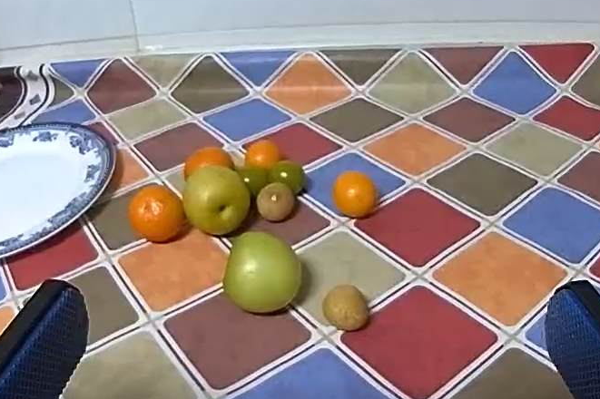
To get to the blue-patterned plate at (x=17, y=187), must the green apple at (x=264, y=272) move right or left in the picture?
Left.
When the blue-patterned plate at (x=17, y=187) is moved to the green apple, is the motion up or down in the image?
Down.
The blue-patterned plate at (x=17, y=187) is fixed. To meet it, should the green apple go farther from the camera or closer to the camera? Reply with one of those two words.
Farther.
